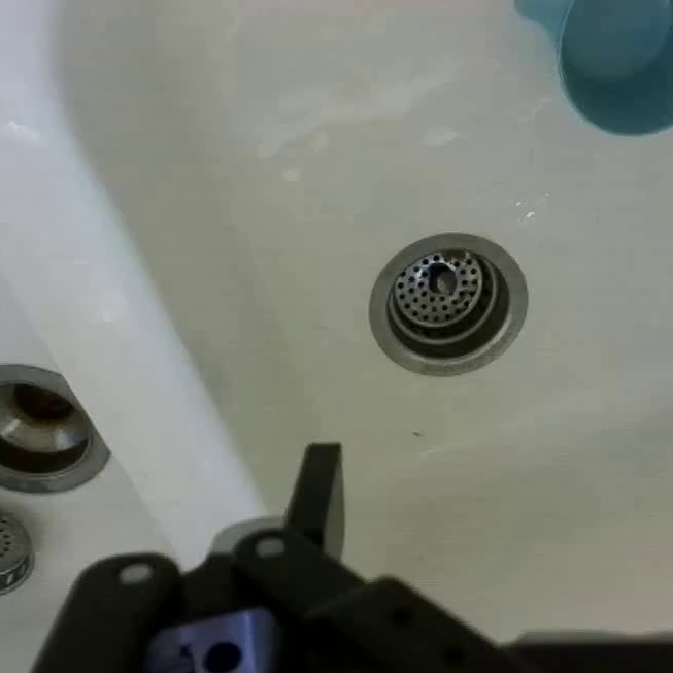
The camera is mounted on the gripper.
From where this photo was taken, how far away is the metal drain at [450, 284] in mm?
about 535 mm
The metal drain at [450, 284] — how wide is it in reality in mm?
about 114 mm
